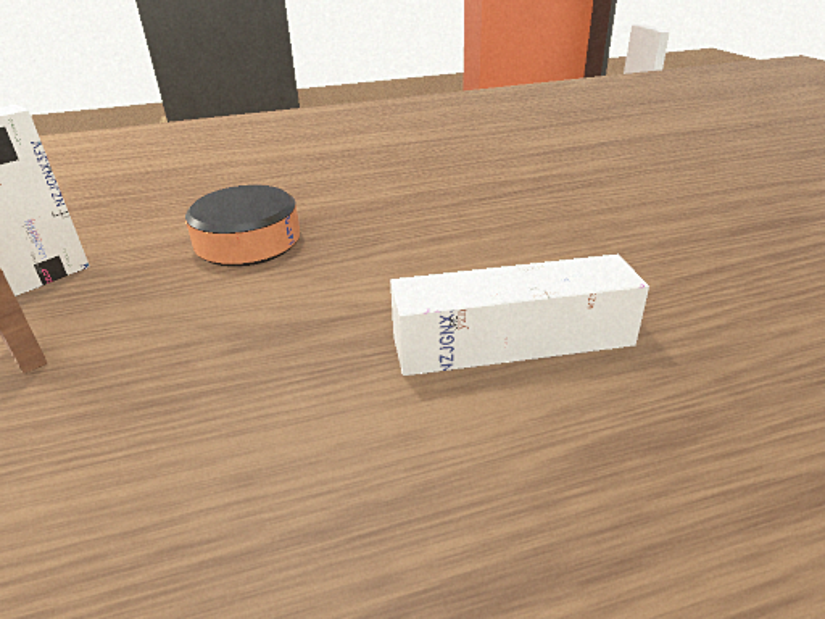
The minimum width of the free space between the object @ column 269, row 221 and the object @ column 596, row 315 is 0.139 meters.
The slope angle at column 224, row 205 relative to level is 0 deg.
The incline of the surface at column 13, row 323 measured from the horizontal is 90 deg.
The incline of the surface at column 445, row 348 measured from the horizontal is 90 deg.
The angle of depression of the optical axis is 34 deg.
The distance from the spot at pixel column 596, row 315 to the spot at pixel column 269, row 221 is 0.245 meters.
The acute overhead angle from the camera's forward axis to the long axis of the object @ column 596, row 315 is 82 deg.
